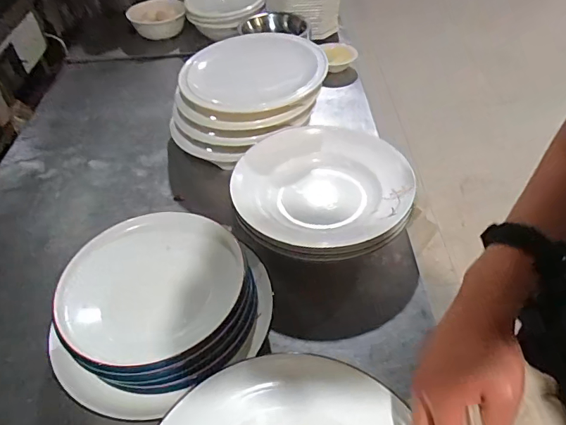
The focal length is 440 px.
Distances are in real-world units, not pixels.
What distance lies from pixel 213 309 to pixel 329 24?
98.8 cm

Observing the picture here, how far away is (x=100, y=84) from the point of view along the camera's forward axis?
1.158m

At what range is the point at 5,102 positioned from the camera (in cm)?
220.5

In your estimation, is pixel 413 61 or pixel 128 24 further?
pixel 413 61

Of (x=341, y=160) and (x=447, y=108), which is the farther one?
(x=447, y=108)

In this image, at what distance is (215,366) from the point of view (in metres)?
0.535

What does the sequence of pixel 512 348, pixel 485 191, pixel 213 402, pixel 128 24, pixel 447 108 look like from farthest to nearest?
pixel 447 108, pixel 485 191, pixel 128 24, pixel 213 402, pixel 512 348

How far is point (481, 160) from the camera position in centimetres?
184.9

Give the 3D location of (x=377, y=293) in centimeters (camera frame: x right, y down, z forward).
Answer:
(15.7, 13.4, 73.8)

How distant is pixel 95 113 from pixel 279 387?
2.900ft

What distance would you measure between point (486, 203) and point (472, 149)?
1.133 feet

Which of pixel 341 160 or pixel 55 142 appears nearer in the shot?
pixel 341 160

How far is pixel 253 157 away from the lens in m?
0.795

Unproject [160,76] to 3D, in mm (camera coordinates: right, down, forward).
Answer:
(-339, -376, 1226)

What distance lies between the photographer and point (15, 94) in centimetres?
235.2

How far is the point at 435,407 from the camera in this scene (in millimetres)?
369

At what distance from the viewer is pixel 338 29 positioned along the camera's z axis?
1.284m

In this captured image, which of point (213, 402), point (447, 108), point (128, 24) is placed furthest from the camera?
point (447, 108)

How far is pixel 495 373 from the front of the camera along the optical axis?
0.364m

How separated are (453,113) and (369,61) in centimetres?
55.6

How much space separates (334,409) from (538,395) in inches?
7.68

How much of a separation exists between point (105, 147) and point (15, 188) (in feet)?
0.639

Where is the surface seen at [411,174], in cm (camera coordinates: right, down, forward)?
(21.1, -6.3, 73.0)
